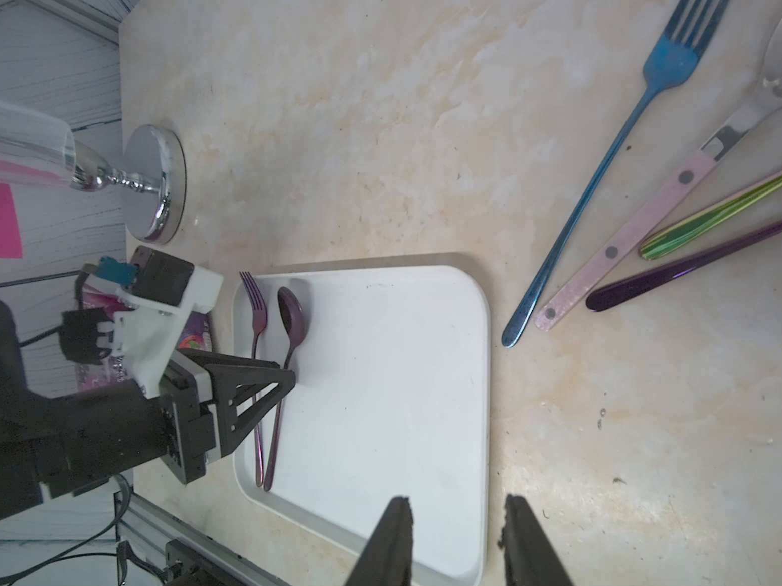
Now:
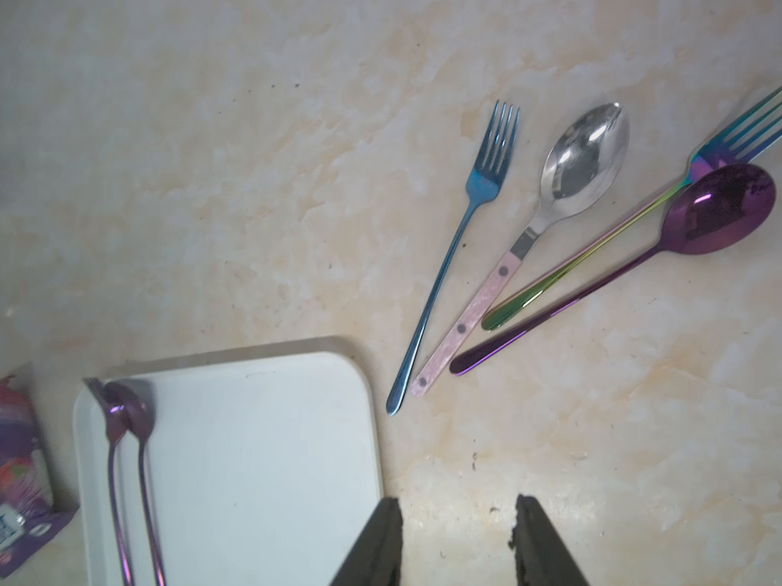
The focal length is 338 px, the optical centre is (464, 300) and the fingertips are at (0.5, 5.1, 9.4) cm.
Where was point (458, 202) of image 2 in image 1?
[628, 90]
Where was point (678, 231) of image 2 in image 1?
out of view
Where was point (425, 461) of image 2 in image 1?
[539, 407]
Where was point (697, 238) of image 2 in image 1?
out of view
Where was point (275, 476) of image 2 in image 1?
[383, 389]
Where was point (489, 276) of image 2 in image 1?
[659, 188]
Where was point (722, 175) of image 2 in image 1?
out of view
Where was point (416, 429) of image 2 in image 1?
[534, 368]
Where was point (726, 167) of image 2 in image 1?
out of view
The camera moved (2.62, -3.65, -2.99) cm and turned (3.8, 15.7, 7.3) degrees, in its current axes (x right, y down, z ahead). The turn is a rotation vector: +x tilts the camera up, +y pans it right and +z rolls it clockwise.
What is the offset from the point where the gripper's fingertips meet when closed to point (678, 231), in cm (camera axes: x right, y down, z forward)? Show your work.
Same point in image 1: out of view, so can't triangulate
Estimated depth ≈ 19.7 cm
Right of the camera ≈ 12.5 cm
Down from the camera ≈ -3.8 cm
Offset = (right, down, depth) − fingertips = (12.5, -3.8, 19.7) − (0.5, 5.1, 9.4) = (12.0, -8.9, 10.3) cm
Is that point where the fingertips would close? no
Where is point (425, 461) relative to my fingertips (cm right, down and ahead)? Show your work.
Same point in image 1: (539, 407)
Lens distortion: small, but non-square pixels can throw off triangulation
Estimated depth ≈ 24.5 cm
Right of the camera ≈ -2.8 cm
Down from the camera ≈ 10.9 cm
Offset = (right, down, depth) − fingertips = (-2.8, 10.9, 24.5) − (0.5, 5.1, 9.4) = (-3.3, 5.8, 15.1) cm
Is that point where the fingertips would close? no
